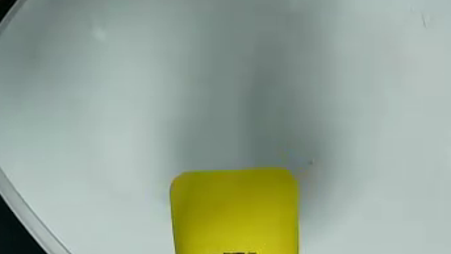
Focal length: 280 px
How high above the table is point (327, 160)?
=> 0.0 cm
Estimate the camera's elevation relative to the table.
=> 17.5 cm
